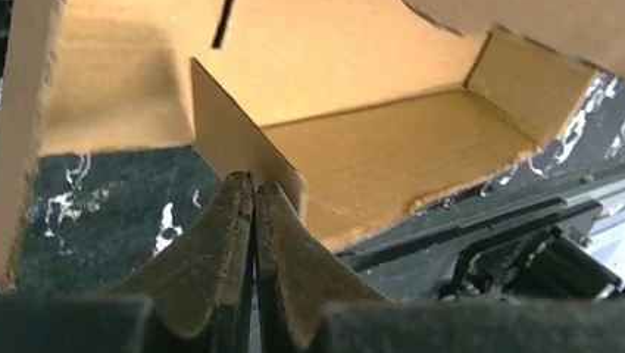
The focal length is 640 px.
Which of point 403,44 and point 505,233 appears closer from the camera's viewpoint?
point 403,44

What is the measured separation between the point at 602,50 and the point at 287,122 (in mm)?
147

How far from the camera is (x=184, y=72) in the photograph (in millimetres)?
166

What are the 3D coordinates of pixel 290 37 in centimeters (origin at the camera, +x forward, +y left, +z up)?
(19.5, 0.7, 4.3)

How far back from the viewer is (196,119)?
173 mm

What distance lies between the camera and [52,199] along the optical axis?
7.67 inches

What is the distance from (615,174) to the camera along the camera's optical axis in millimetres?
580

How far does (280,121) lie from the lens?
221mm

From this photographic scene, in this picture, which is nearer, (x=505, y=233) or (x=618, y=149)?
(x=505, y=233)

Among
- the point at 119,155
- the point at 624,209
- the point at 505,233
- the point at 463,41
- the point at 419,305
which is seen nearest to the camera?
the point at 419,305

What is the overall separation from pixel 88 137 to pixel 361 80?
11.6 centimetres

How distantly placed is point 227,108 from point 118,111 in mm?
28

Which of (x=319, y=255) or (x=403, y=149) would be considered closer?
(x=319, y=255)

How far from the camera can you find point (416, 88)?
11.03 inches

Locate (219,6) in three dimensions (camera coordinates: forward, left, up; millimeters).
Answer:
(163, 24, 45)

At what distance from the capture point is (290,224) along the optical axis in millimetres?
113

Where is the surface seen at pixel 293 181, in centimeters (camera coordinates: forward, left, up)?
(14.3, 0.4, -0.1)

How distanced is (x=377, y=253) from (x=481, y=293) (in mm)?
143

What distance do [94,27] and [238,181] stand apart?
49 millimetres

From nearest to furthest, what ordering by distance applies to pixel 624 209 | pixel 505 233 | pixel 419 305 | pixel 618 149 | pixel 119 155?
pixel 419 305, pixel 119 155, pixel 505 233, pixel 618 149, pixel 624 209

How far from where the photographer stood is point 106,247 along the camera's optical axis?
0.223 meters

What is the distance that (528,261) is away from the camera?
1.653 ft
